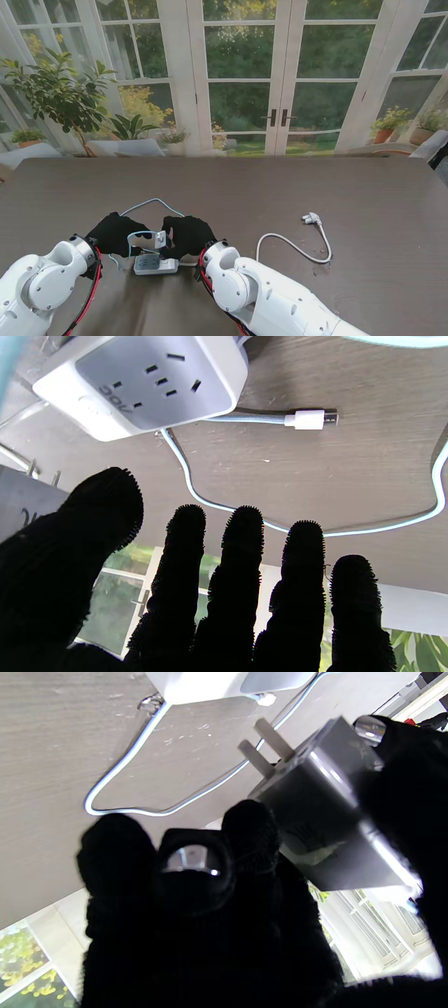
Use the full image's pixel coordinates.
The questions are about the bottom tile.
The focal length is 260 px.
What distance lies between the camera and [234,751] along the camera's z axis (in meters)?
0.296

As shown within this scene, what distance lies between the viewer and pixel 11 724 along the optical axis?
106 mm

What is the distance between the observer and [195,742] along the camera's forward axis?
0.220 meters

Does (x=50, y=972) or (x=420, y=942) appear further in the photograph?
(x=420, y=942)

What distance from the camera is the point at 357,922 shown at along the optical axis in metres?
0.835

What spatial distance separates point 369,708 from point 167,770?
1.827 ft

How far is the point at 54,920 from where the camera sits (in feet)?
1.445

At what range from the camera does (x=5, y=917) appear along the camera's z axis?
0.331m

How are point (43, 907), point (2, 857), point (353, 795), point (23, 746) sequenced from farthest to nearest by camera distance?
point (43, 907) → point (2, 857) → point (23, 746) → point (353, 795)

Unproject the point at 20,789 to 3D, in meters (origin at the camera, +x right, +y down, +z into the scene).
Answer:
(-0.114, -0.028, 0.143)

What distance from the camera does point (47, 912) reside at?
436 millimetres

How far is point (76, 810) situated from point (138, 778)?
0.053 m

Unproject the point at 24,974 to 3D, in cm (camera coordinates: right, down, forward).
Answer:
(-30.9, 20.8, 39.8)

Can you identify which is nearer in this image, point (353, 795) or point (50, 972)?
point (353, 795)

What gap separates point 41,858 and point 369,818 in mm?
271

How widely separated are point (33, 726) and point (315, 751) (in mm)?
120

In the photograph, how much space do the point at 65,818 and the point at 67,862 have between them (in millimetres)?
110

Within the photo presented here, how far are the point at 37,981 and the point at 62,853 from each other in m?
0.287

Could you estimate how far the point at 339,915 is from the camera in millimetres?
808

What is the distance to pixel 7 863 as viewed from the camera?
8.18 inches

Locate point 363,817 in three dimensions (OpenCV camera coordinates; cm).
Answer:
(4.3, -0.7, 7.8)

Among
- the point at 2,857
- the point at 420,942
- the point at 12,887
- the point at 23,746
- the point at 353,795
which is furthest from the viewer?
the point at 420,942

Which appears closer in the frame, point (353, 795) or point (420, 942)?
point (353, 795)
